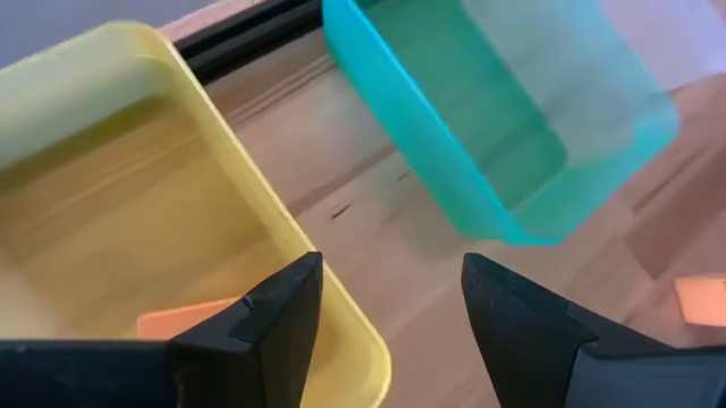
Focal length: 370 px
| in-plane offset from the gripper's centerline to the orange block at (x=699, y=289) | 0.213 m right, then 0.079 m down. |
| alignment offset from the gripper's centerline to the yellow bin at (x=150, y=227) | 0.125 m left, then 0.021 m down. |
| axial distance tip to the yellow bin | 0.082 m. |
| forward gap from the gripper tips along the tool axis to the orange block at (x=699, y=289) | 0.114 m. |
